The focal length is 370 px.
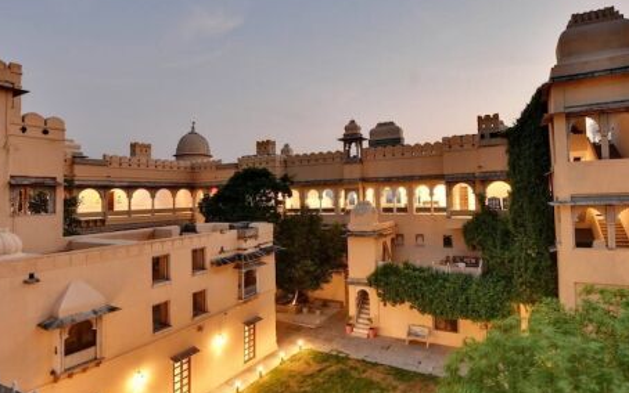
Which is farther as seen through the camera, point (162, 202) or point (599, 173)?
point (162, 202)

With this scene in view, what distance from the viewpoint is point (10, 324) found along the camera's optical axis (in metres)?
11.0

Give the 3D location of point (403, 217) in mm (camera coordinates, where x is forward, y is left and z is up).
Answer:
(26953, -6629, -1583)

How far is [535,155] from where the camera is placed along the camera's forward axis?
635 inches

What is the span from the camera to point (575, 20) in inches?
599

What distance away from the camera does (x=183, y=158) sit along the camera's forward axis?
4250 cm

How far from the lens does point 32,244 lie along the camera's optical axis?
55.2 ft

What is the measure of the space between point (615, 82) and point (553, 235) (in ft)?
21.6

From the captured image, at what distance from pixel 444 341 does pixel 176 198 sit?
2686 cm

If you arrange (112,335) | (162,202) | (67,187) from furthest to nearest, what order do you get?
(162,202)
(67,187)
(112,335)

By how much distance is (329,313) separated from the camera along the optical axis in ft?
86.7

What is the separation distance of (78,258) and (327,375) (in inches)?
460

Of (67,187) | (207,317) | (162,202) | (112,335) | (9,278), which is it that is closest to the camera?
(9,278)

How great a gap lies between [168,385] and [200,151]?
31.5 m

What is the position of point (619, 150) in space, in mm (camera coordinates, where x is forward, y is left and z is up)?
(18816, -16280, 2466)

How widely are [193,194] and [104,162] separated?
8.73m

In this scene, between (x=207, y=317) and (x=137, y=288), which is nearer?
(x=137, y=288)

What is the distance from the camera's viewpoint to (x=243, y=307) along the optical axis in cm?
1922

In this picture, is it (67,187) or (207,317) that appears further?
(67,187)

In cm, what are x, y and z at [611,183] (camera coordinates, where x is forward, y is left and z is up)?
(1352, -1134, 50)

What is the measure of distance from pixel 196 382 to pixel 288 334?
7.84 m

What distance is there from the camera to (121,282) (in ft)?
45.3

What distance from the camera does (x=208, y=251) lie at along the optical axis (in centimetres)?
1746
